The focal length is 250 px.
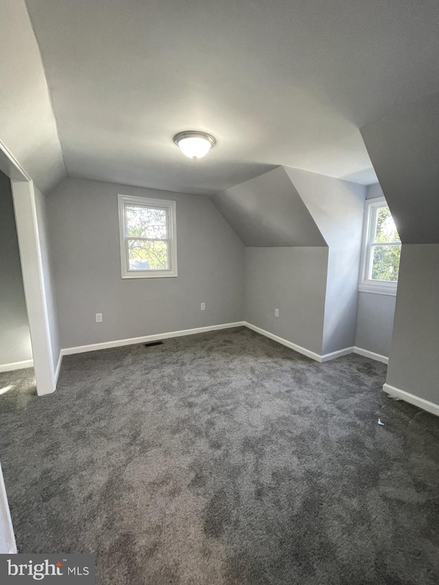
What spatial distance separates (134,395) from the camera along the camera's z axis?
7.82ft

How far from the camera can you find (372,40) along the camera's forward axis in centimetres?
100

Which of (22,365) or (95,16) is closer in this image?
(95,16)

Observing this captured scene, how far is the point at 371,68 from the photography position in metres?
1.15

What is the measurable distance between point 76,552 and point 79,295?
270cm

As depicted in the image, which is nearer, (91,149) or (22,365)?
(91,149)

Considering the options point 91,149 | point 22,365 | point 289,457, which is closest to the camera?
point 289,457

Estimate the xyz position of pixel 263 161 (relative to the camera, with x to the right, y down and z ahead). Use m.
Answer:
(0.43, -1.27, 2.39)

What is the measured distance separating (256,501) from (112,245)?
125 inches

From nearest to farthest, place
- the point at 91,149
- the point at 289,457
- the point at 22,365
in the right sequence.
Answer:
the point at 289,457 < the point at 91,149 < the point at 22,365

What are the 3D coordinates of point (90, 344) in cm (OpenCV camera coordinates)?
(-177, 72, 339)

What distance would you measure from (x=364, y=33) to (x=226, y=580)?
2312 millimetres

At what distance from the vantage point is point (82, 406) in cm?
221

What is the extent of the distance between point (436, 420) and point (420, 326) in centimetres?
78

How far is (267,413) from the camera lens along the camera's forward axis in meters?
2.13

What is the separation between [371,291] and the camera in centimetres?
319

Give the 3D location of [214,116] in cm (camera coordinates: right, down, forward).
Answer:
(-3, -115, 161)

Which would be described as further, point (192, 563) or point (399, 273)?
point (399, 273)

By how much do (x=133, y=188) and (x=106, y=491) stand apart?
329 cm

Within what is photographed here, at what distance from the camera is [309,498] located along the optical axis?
140cm

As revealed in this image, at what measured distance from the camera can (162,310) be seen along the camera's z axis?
12.6 ft

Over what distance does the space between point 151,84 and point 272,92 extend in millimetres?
650

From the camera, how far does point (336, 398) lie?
7.72ft
